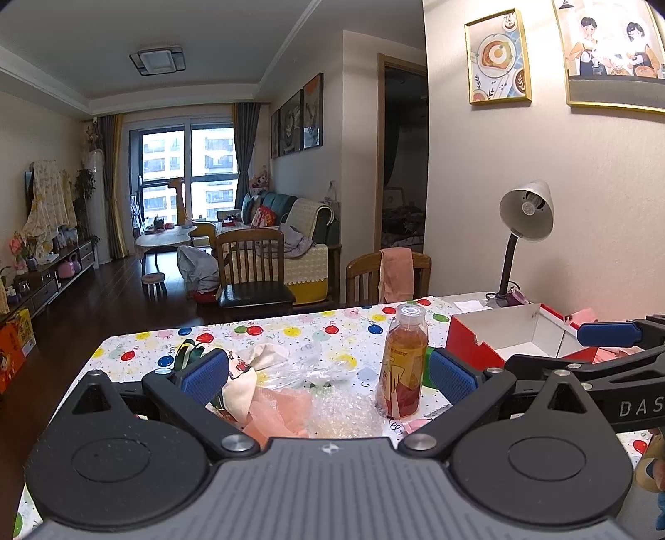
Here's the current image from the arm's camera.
> How far into the scene is the spot at <224, 196>, counting from the camera?
4.7 m
> If you stretched a string from the spot at <362, 163> straight to the spot at <498, 52>, how long would it be?
1.5 m
> Does the camera see the spot at <160, 336> at a greater distance than the spot at <235, 29>? Reply YES or NO.
NO
> Taking the spot at <362, 163> as the reference, how far behind it is the spot at <104, 234> in depth?
1.5 m
> How far does the camera sit from the spot at <462, 129>?
1.1 m
> Roughly how far is the spot at <160, 336> from the spot at <104, 234> in the actual scene?
4.3 m
